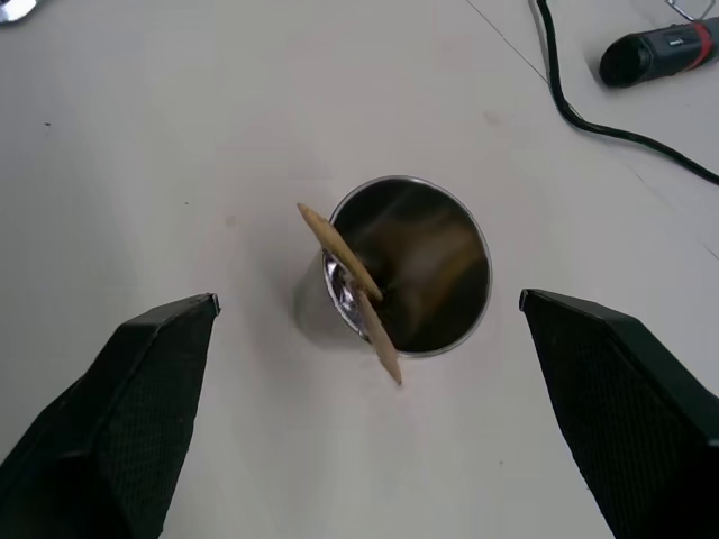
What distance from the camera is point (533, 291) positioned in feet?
0.340

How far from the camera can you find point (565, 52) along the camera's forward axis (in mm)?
343

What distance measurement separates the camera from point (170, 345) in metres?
0.075

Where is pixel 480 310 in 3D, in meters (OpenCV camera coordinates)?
(0.044, 0.015, 0.154)

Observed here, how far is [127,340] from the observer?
0.225 feet

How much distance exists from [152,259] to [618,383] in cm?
19.8

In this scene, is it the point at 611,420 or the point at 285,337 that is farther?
the point at 285,337

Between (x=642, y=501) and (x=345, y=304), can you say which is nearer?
(x=642, y=501)

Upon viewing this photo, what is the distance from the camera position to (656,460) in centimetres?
6.1

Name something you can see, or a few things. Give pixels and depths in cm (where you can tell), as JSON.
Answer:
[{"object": "cup", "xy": [449, 326]}, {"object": "wooden skewer", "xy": [338, 246], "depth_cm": 13.7}]

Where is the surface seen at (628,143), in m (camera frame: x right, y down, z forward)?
(0.217, -0.098, 0.344)

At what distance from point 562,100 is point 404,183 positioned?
0.225 metres

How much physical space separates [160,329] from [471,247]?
0.125m

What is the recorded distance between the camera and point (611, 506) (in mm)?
69

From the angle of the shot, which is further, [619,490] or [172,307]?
[172,307]

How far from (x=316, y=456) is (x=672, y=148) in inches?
14.54

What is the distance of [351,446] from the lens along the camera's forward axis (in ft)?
0.691

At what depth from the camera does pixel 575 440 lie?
79 mm
